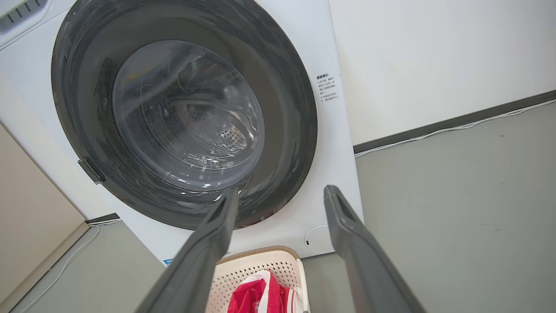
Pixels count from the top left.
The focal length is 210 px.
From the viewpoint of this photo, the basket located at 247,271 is 571 mm away.
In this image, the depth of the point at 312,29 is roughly 353 mm.
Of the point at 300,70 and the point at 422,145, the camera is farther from the point at 422,145.
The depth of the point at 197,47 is 358 mm.
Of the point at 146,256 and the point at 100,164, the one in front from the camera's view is the point at 100,164.
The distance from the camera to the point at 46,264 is 1089 mm.
